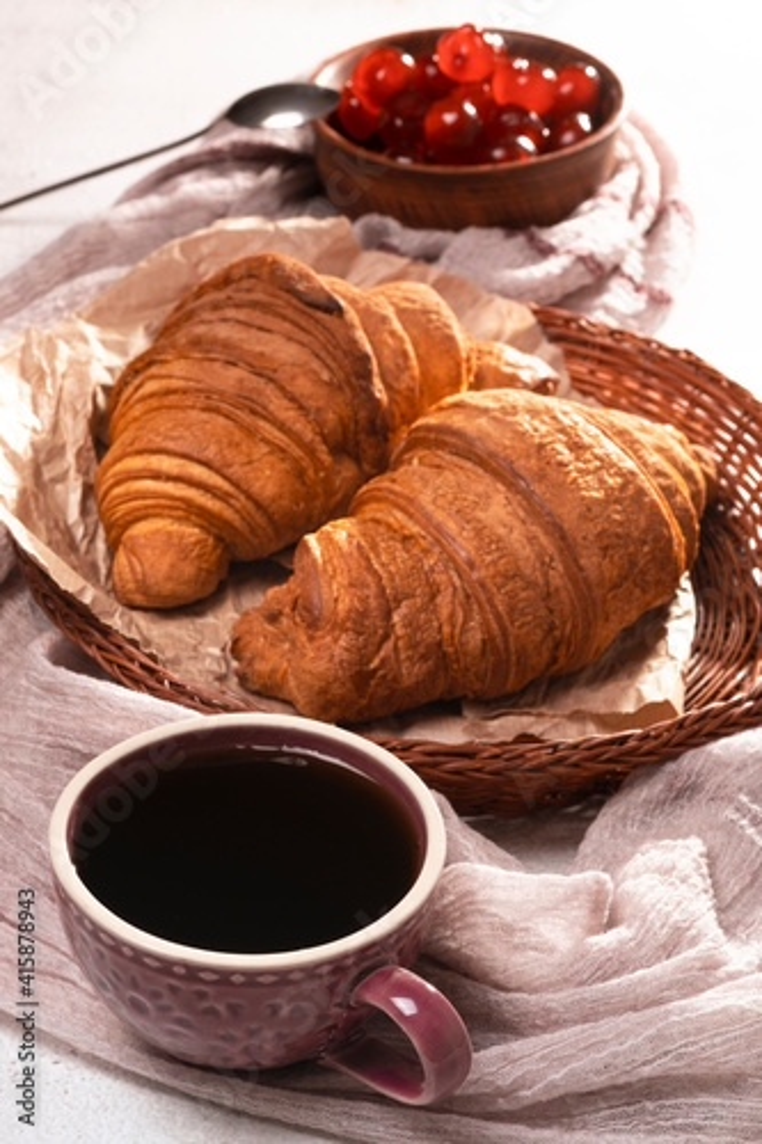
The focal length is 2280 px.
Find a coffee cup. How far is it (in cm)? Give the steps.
Pixel: (262, 898)
Opposite edges: (83, 769), (467, 1049)
Size in the image = sqrt((467 - 83)^2 + (1049 - 769)^2) = 475 px
Physical size ≈ 10.7 cm
Depth = focal length * physical size / size in the image = 2280 * 10.7 / 475 = 51.4 cm
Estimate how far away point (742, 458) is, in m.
0.776
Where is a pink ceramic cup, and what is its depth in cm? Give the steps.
Pixel: (280, 980)
Opposite edges: (69, 783), (458, 1081)
Size in the image = sqrt((458 - 69)^2 + (1081 - 783)^2) = 490 px
Physical size ≈ 10.8 cm
Depth = focal length * physical size / size in the image = 2280 * 10.8 / 490 = 50.3 cm
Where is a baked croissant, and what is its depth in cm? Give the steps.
Pixel: (479, 559)
Opposite edges: (241, 678), (703, 454)
Size in the image = sqrt((703 - 241)^2 + (678 - 454)^2) = 513 px
Physical size ≈ 15.0 cm
Depth = focal length * physical size / size in the image = 2280 * 15.0 / 513 = 66.7 cm
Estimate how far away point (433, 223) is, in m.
0.927
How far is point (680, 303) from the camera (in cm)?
95.1
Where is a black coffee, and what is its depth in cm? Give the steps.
Pixel: (248, 849)
Opposite edges: (74, 849), (417, 849)
Size in the image = 417 - 74 = 343 px
Physical size ≈ 7.8 cm
Depth = focal length * physical size / size in the image = 2280 * 7.8 / 343 = 51.8 cm
